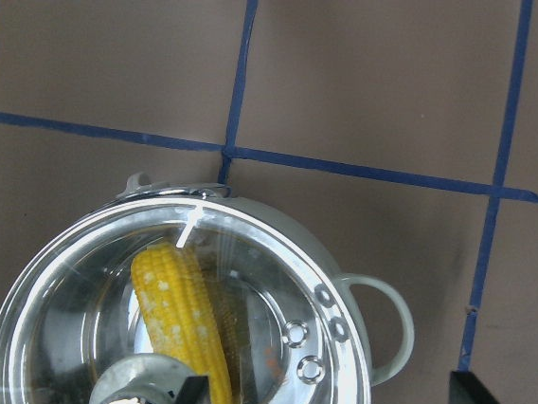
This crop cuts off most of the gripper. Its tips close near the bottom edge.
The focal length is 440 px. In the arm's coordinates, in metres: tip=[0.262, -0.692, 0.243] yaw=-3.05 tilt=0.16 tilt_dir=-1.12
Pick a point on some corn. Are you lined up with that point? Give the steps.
Corn: at (170, 284)
Where the gripper would land: (325, 327)
Offset right in the picture ≈ -0.109 m
Offset up in the picture ≈ 0.026 m
Picture right, in the arm's axes = (cos(yaw), sin(yaw)) = (cos(-3.05), sin(-3.05)) = (-0.996, -0.091)
Picture up, in the arm's axes = (-sin(yaw), cos(yaw)) = (0.091, -0.996)
Move = offset right * picture right + offset up * picture up = -0.109 * (-0.996, -0.091) + 0.026 * (0.091, -0.996) = (0.111, -0.016) m
Goal = tip + move = (0.262, -0.692) + (0.111, -0.016) = (0.373, -0.708) m
Distance to move = sqrt(0.111^2 + (-0.016)^2) = 0.112 m
Lined up (within 0.02 m)? 0.112 >= 0.02, so no
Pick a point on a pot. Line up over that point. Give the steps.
Pot: at (70, 326)
Where the gripper would land: (325, 327)
Offset right in the picture ≈ -0.188 m
Offset up in the picture ≈ -0.005 m
Picture right, in the arm's axes = (cos(yaw), sin(yaw)) = (cos(-3.05), sin(-3.05)) = (-0.996, -0.091)
Picture up, in the arm's axes = (-sin(yaw), cos(yaw)) = (0.091, -0.996)
Move = offset right * picture right + offset up * picture up = -0.188 * (-0.996, -0.091) + (-0.005) * (0.091, -0.996) = (0.187, 0.022) m
Goal = tip + move = (0.262, -0.692) + (0.187, 0.022) = (0.449, -0.670) m
Distance to move = sqrt(0.187^2 + 0.022^2) = 0.188 m
Lined up to begin with (within 0.02 m)? 0.188 >= 0.02, so no
